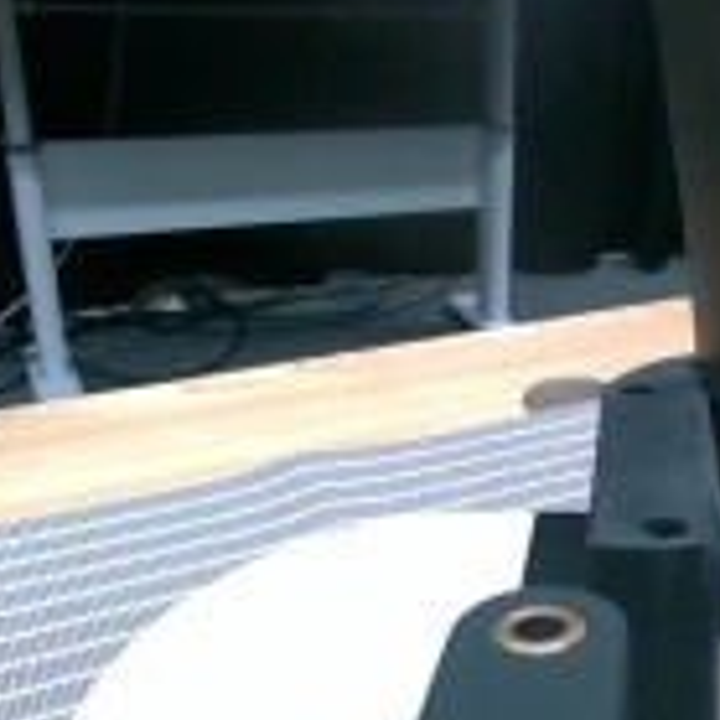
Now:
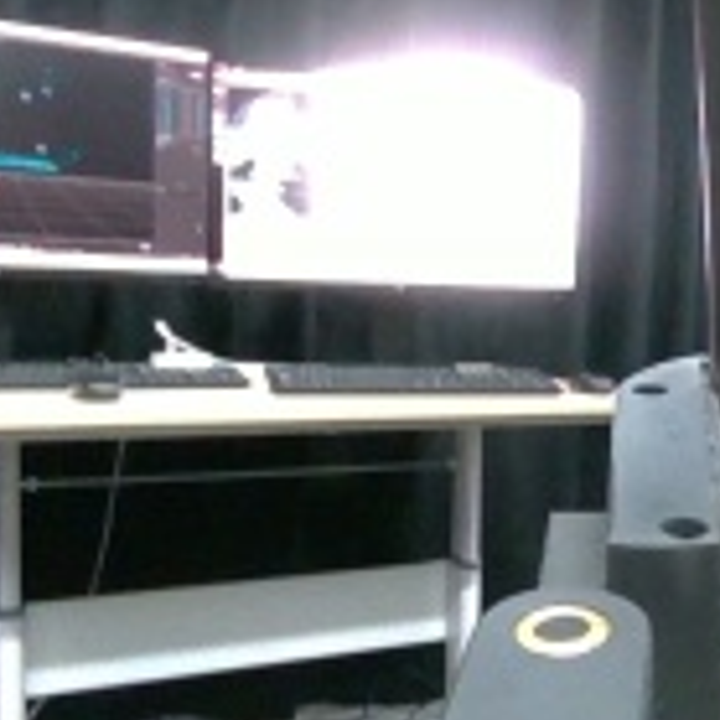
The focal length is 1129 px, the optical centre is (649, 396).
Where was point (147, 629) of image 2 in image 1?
[169, 173]
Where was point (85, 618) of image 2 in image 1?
[103, 162]
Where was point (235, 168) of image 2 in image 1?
out of view
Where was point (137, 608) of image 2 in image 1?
[156, 151]
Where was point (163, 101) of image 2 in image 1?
out of view
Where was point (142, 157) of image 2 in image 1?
out of view
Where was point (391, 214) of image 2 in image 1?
out of view
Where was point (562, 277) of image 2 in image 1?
out of view
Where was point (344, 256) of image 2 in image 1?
out of view
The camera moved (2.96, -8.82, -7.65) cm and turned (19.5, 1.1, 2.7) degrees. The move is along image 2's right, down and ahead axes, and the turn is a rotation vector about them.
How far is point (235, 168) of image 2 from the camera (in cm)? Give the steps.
Match in image 1: out of view, so can't triangulate
Depth ≈ 178.2 cm
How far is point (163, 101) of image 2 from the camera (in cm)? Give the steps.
Match in image 1: out of view, so can't triangulate
Depth ≈ 171.7 cm
